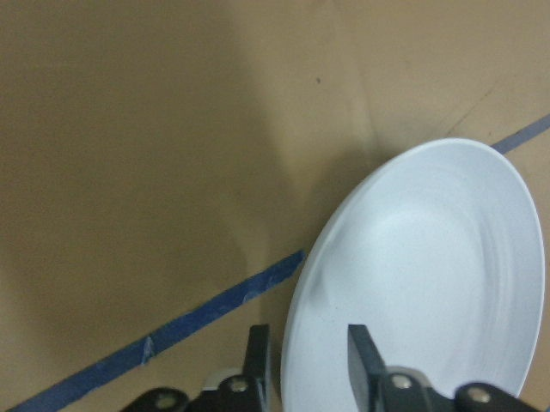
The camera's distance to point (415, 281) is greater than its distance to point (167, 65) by 7.1 centimeters.
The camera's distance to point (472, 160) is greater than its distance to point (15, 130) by 8.3 centimeters.
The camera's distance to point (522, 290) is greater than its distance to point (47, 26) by 13.5 centimeters.
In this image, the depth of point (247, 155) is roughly 17.3 centimeters.
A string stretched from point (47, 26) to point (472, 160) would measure 20.1 centimeters.
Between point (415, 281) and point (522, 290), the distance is 9.9 centimeters.
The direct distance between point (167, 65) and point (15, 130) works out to 5.7 centimeters.
